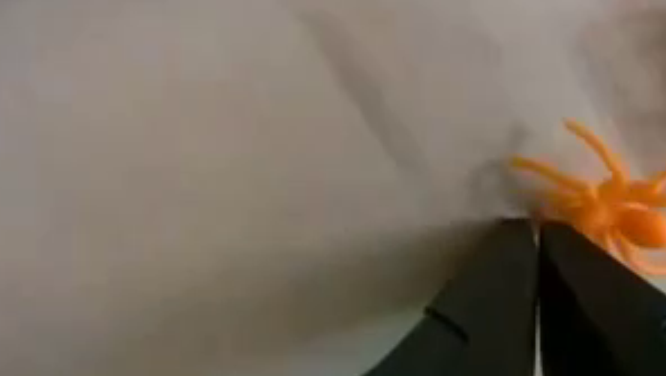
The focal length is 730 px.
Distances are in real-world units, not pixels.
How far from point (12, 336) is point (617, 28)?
0.285 ft

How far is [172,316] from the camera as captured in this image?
0.322ft

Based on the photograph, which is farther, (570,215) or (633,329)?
(570,215)

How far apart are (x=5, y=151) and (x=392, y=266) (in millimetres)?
48

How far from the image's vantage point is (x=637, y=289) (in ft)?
0.250

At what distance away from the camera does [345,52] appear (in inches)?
3.68

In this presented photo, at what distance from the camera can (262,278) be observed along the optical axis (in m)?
0.099

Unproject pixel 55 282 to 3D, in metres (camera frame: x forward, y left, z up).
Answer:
(0.094, 0.032, -0.011)

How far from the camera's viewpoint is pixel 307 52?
0.093m

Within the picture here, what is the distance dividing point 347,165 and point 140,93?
0.087 ft

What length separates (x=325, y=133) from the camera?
0.314 ft

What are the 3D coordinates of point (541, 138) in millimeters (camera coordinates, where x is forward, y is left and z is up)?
(101, -30, 7)

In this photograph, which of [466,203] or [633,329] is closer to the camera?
[633,329]

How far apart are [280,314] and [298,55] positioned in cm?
3.4

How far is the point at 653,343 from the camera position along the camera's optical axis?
6.5cm

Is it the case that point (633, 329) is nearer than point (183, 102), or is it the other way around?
point (633, 329)

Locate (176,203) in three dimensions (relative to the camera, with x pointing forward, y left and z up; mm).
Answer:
(95, 19, -2)

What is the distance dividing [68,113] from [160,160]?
0.037 feet

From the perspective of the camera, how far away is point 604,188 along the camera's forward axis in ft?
0.340

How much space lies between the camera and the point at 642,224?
103mm

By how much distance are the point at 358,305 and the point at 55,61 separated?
0.048m
